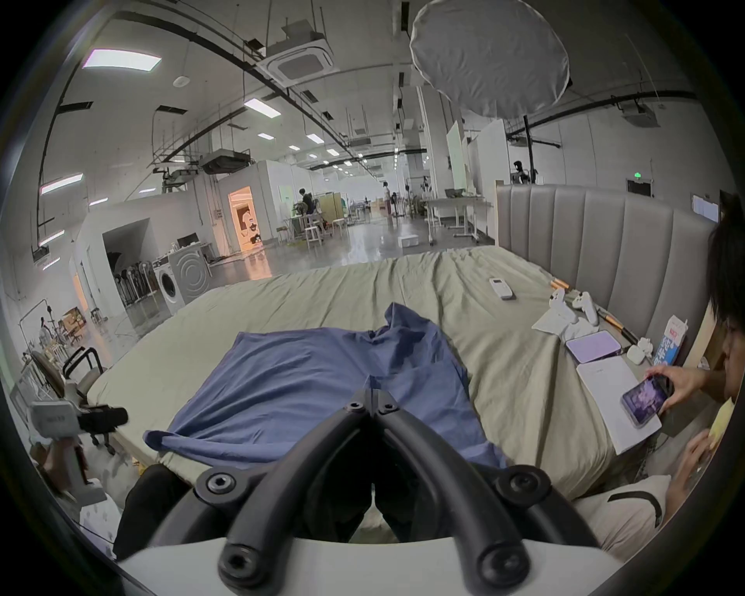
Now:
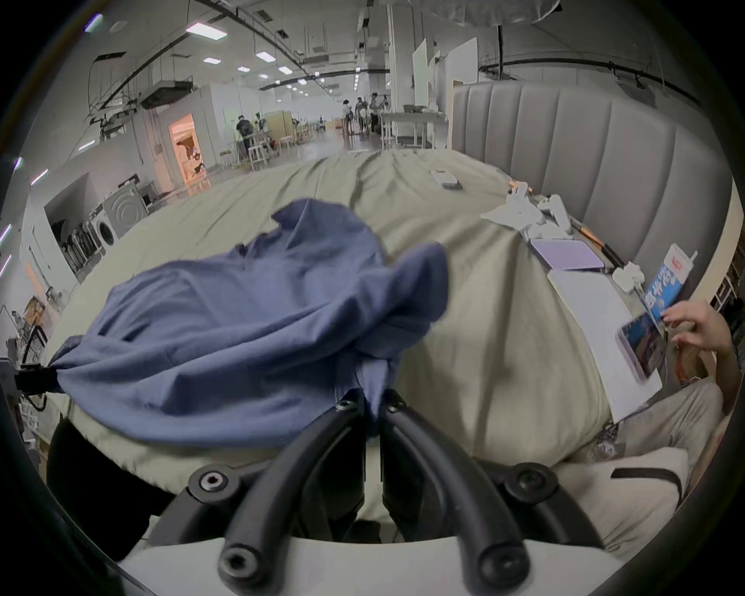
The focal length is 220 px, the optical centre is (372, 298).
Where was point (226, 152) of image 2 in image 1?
[283, 228]
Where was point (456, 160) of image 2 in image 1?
[506, 261]
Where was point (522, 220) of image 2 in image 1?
[560, 324]
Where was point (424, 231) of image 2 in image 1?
[496, 346]
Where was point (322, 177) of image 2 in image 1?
[403, 286]
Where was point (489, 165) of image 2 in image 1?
[533, 264]
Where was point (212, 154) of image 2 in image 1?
[268, 227]
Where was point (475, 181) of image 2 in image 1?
[524, 287]
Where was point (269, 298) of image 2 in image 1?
[413, 401]
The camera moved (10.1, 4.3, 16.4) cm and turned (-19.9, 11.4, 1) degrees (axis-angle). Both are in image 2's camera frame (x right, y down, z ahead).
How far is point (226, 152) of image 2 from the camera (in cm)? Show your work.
Same point in image 1: (283, 228)
Lens distortion: too large to triangulate
Depth ≈ 422.5 cm
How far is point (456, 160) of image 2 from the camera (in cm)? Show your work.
Same point in image 1: (506, 261)
Lens distortion: too large to triangulate
Depth ≈ 68.2 cm
